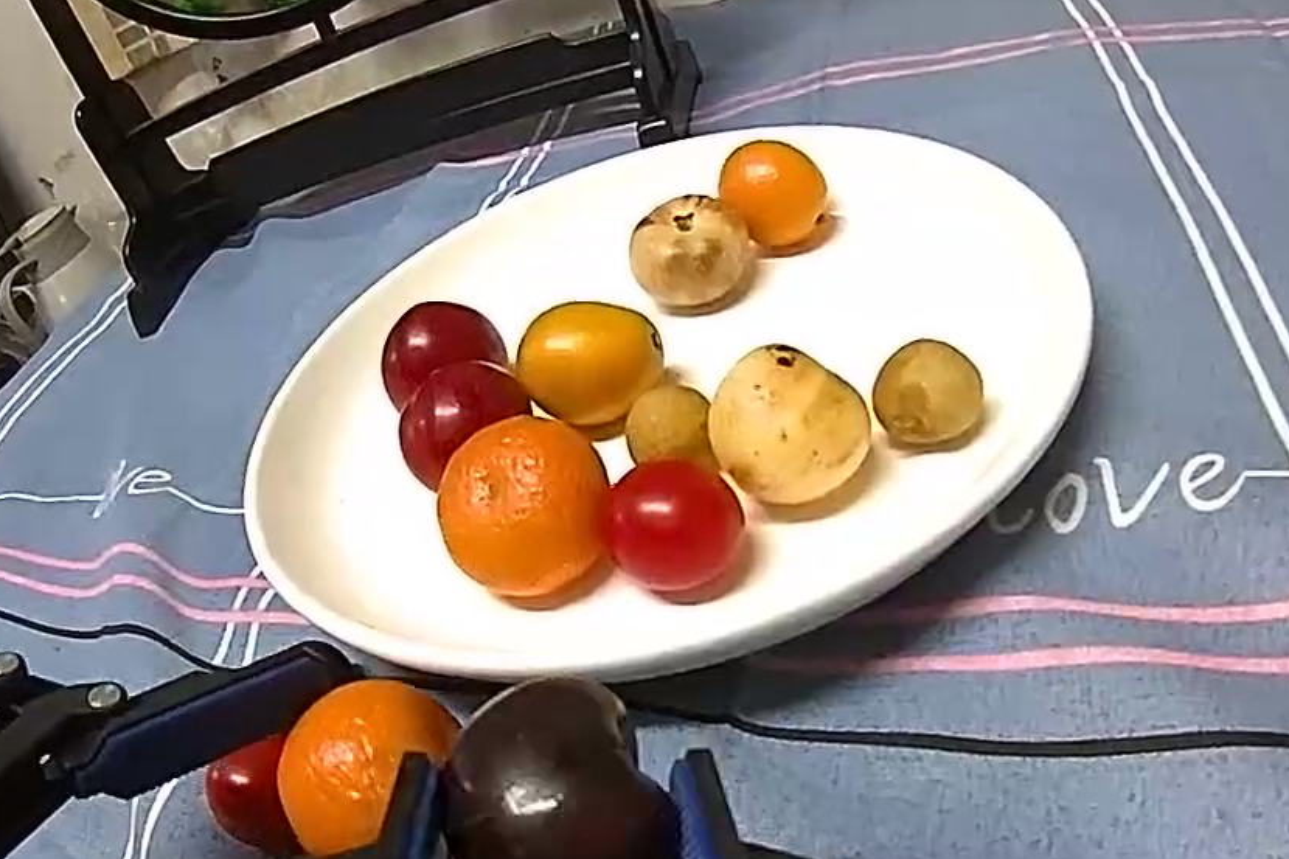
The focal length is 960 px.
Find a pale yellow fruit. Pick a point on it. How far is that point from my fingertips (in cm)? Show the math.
Where the fingertips would meet: at (572, 802), depth ≈ 12.9 cm
Pale yellow fruit: at (788, 426), depth ≈ 21.3 cm
Ahead = object depth − fingertip depth = 21.3 − 12.9 = 8.4 cm
Right of the fingertips ≈ 5.0 cm
Down from the fingertips ≈ -6.2 cm
Straight-line distance = √(ahead² + right² + down²) = √(8.4² + 5.0² + (-6.2)²) = 11.6 cm
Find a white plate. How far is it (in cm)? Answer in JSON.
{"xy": [934, 243], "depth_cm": 28.0}
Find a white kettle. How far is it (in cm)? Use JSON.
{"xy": [62, 264], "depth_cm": 99.2}
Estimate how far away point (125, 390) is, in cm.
47.9
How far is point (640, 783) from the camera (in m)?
0.118
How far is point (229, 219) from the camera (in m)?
0.567
